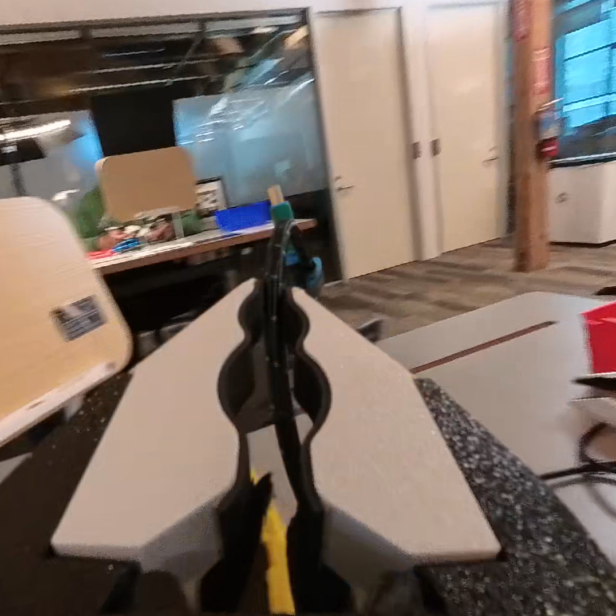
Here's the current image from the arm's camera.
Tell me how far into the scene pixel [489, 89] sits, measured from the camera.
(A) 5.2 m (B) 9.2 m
A
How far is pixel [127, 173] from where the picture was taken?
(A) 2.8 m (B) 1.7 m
B
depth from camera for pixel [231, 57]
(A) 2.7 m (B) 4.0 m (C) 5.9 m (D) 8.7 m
B
